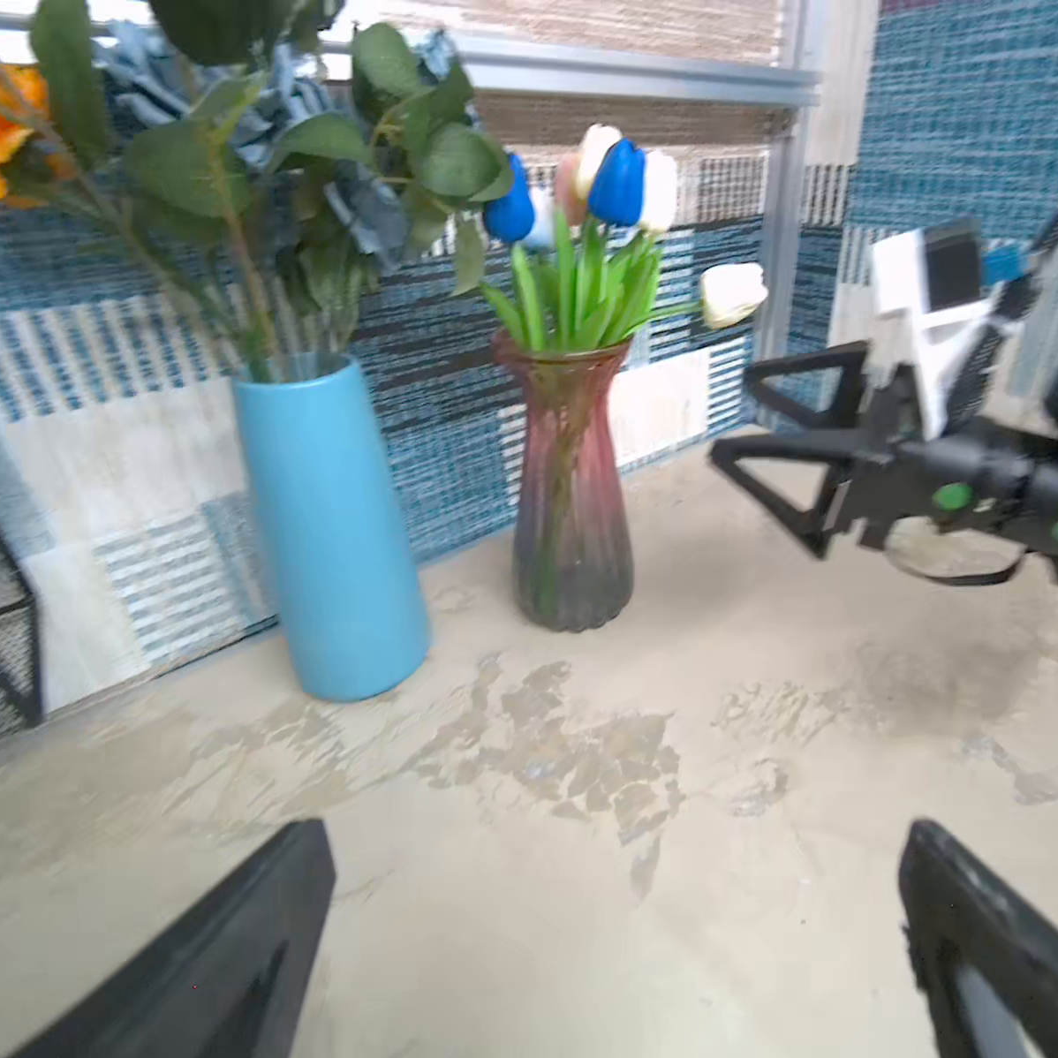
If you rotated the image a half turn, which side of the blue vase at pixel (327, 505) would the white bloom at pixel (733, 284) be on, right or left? Left
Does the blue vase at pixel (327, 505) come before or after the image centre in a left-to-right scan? Before
